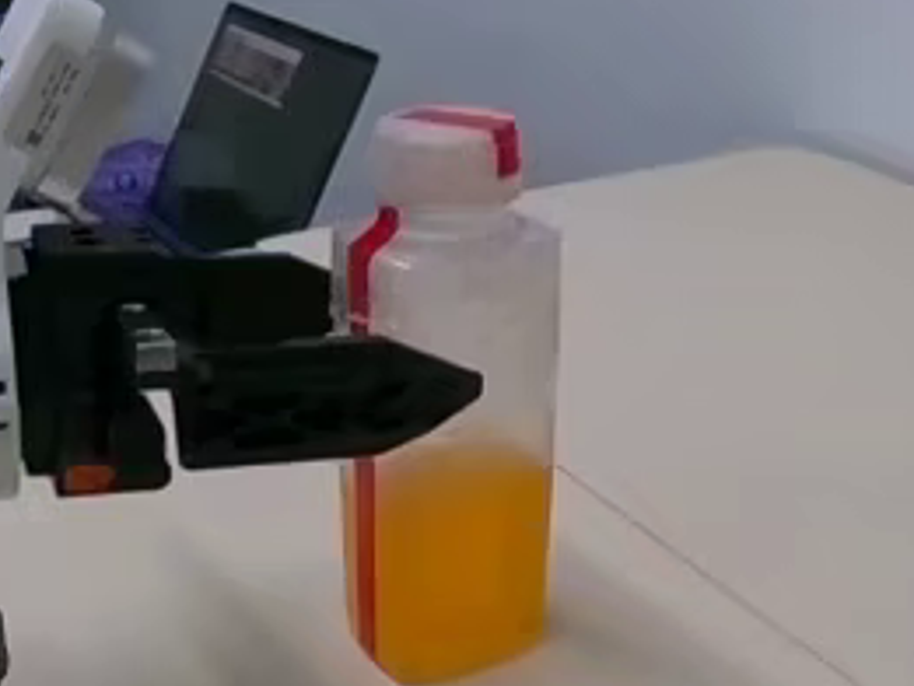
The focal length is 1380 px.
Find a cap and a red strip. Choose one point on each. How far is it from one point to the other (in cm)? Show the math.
Cap: pixel (442, 155), depth ≈ 33.1 cm
Red strip: pixel (383, 232), depth ≈ 34.2 cm
Gap in the image plane ≈ 2.2 cm
Depth gap = 34.2 - 33.1 = 1.1 cm
Distance = √(gap in the image plane² + depth gap²) = √(2.2² + 1.1²) = 2.5 cm
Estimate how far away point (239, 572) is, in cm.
46.0
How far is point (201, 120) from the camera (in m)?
0.970
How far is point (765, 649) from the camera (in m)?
0.412
